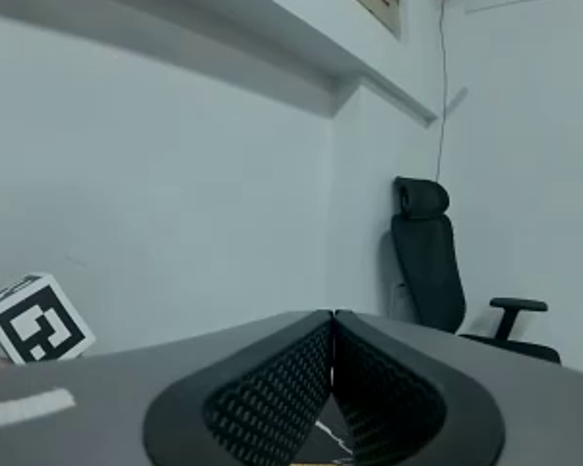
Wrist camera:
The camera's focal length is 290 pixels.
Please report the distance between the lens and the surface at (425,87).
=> 105.7 cm.
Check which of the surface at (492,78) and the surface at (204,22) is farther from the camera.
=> That would be the surface at (492,78).
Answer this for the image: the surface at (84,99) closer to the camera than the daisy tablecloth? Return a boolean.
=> The camera can't see the daisy tablecloth from here.
